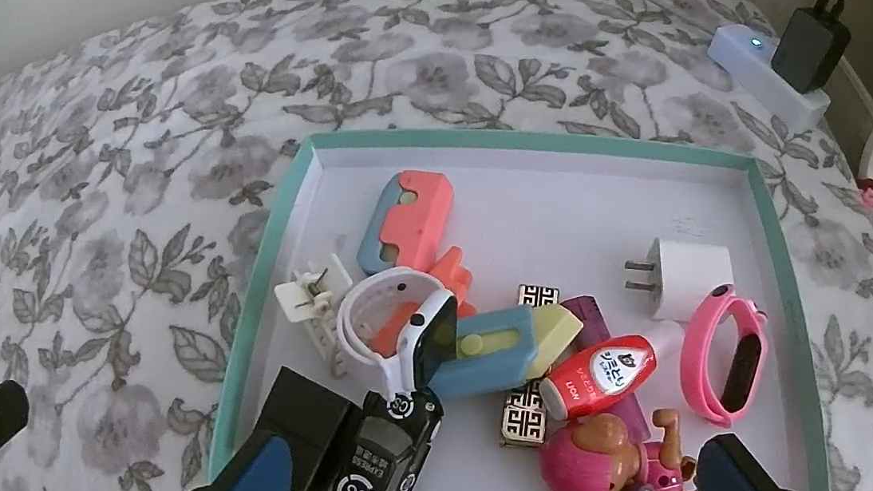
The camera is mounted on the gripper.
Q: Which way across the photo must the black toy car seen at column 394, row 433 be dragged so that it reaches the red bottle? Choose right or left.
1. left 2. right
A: 2
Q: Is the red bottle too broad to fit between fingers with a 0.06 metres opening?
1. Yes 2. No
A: 2
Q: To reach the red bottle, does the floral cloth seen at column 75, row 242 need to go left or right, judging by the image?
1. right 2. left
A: 1
